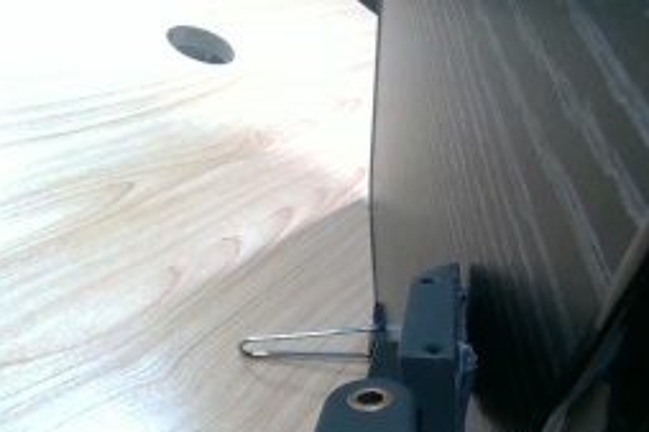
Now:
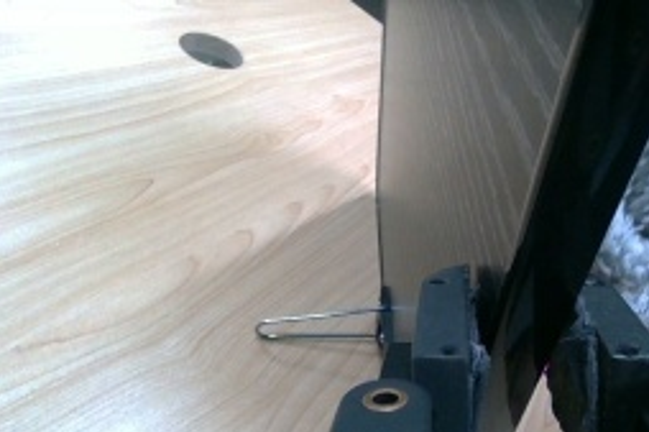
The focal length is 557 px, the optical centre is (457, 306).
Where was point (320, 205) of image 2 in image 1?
[312, 211]
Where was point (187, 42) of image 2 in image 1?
[176, 36]
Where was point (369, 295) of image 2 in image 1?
[361, 309]
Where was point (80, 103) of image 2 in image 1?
[57, 100]
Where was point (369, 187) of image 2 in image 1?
[363, 192]
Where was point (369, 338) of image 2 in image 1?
[360, 358]
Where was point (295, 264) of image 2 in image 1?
[283, 275]
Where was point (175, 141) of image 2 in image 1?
[158, 142]
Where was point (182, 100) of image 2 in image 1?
[168, 98]
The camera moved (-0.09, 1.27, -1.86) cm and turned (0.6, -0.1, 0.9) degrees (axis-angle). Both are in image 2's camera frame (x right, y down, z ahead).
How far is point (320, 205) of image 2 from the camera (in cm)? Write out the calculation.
Same point in image 1: (312, 211)
Lens distortion: small
Corrected for the turn = (312, 211) rotated by (-0.6, 0.1, -0.9) degrees = (312, 219)
Parallax in y = 219 - 205 = 14 px
Pixels from centre = 219 - 306 = -87 px
Depth = (focal length · move down - pixels from centre · move ahead) / parallax = (557 · 1.27 - (-87) · (-1.86)) / 14 = (707.39 - 161.82) / 14 = 545.57 / 14 = 39.0 cm
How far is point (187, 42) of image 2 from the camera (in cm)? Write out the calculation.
Same point in image 1: (176, 36)
Lens distortion: small
Corrected for the turn = (176, 36) rotated by (-0.6, 0.1, -0.9) degrees = (174, 48)
Parallax in x = 174 - 187 = -13 px
Pixels from centre = 174 - 457 = -283 px
Depth = (focal length · move right - pixels from centre · move ahead) / parallax = (557 · (-0.09) - (-283) · (-1.86)) / (-13) = (-50.13 - 526.38) / (-13) = -576.51 / (-13) = 44.3 cm
